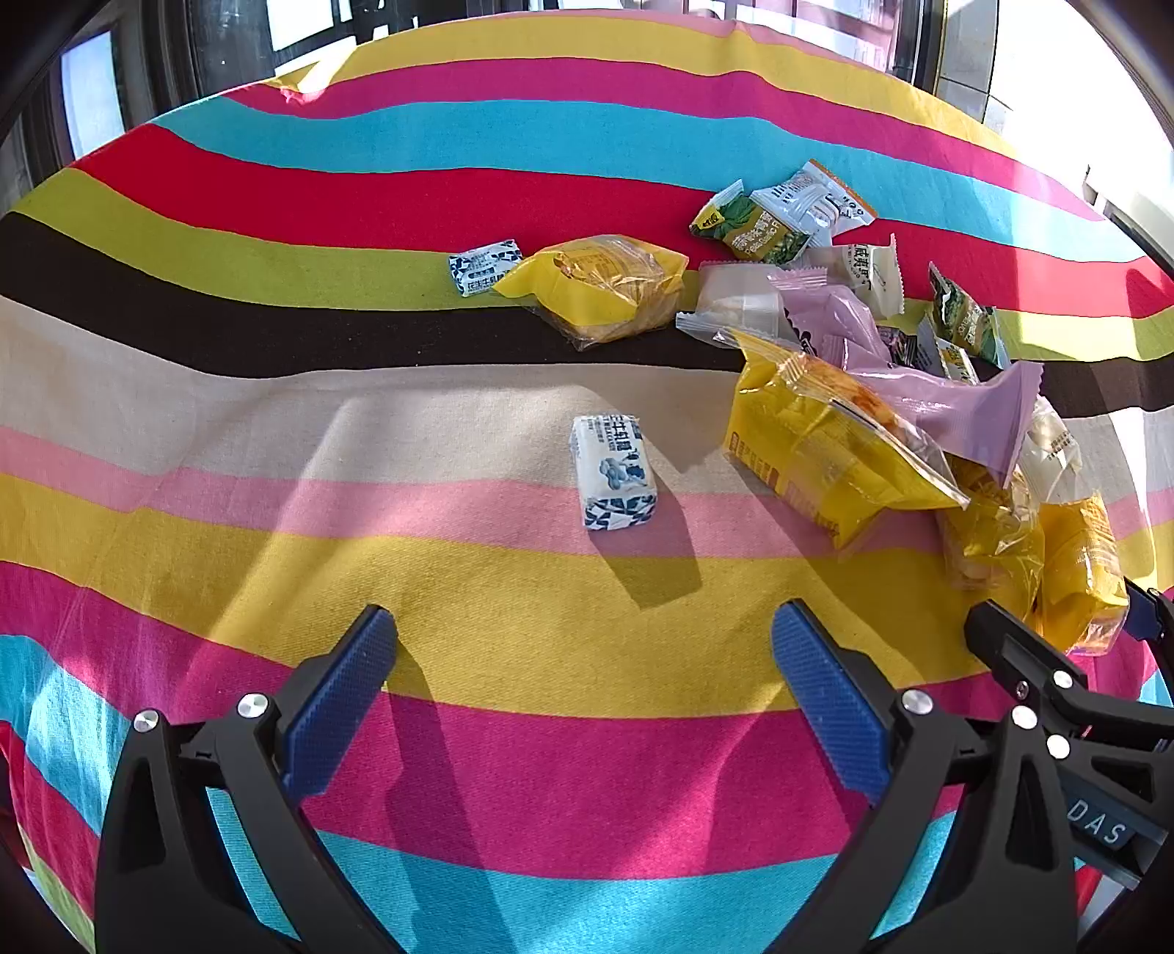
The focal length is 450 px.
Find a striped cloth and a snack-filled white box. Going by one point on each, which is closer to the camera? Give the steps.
Striped cloth: at (585, 759), depth ≈ 9.3 cm
Snack-filled white box: at (613, 475), depth ≈ 12.3 cm
Compare the depths: 9.3 < 12.3
Answer: striped cloth
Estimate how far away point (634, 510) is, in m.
0.124
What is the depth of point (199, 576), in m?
0.118
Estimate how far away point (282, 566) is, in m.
0.122
